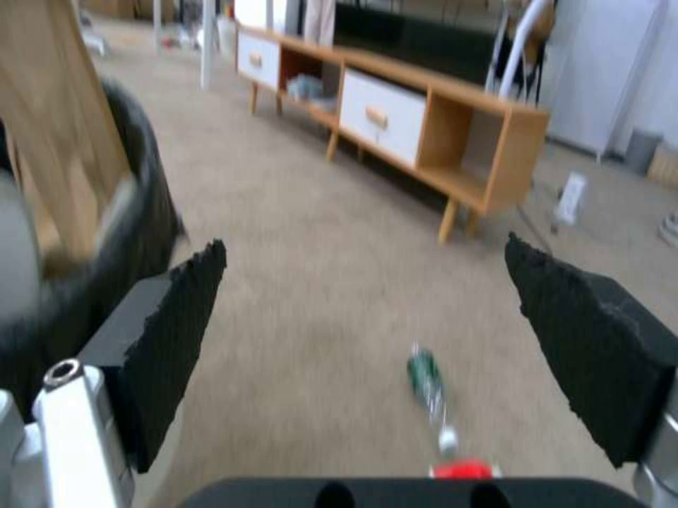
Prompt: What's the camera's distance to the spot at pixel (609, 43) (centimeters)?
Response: Looks like 298 centimetres.

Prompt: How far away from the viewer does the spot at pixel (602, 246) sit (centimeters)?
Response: It's roughly 151 centimetres from the lens.

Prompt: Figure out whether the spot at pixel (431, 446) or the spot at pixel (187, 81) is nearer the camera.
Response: Going with the spot at pixel (431, 446).

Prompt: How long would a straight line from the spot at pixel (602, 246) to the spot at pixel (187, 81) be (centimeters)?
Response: approx 264 centimetres

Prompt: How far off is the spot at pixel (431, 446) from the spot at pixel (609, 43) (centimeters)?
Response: It comes to 361 centimetres.

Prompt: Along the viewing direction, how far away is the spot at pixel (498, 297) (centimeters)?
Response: It's roughly 103 centimetres from the lens.

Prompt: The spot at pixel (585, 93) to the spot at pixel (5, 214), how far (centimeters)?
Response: About 399 centimetres apart.

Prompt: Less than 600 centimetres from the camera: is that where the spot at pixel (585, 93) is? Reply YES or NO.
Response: YES

